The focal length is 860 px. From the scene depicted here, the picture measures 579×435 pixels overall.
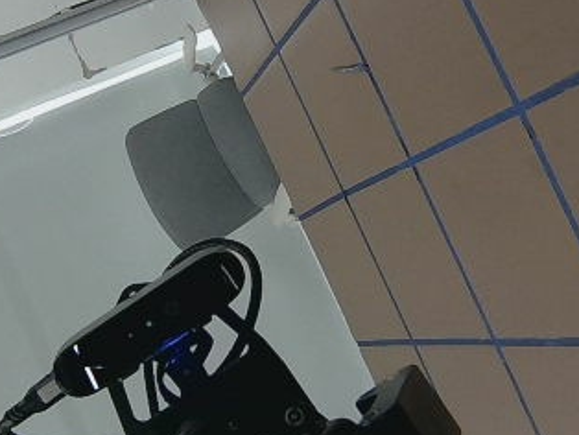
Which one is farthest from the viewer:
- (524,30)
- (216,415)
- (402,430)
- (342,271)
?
(342,271)

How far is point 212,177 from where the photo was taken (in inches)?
95.93

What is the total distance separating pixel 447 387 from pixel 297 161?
42.7 cm

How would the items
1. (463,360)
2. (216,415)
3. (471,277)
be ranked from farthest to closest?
(463,360), (471,277), (216,415)

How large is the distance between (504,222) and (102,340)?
0.673 metres

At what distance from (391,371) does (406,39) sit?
64.0cm

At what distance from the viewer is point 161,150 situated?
245.0cm

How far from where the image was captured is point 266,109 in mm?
1445

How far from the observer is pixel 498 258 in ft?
3.219

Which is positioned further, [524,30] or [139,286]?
[524,30]

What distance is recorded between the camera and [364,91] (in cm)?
110.1

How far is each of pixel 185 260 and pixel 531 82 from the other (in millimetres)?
536

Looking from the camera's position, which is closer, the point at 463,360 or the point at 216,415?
the point at 216,415

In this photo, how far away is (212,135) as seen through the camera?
2.404 metres

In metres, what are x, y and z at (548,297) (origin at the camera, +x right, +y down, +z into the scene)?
(0.266, 0.084, 0.926)

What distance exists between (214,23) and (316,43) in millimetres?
385

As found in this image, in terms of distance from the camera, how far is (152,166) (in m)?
2.443

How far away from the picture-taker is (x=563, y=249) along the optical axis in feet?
2.844

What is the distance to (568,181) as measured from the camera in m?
0.815

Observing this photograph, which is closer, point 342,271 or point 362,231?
point 362,231

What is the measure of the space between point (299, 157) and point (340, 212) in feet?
0.406

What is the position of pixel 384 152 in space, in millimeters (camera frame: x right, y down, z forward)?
(120, -83, 1122)

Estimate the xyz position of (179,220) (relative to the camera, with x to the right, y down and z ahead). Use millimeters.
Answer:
(-312, 8, 2425)
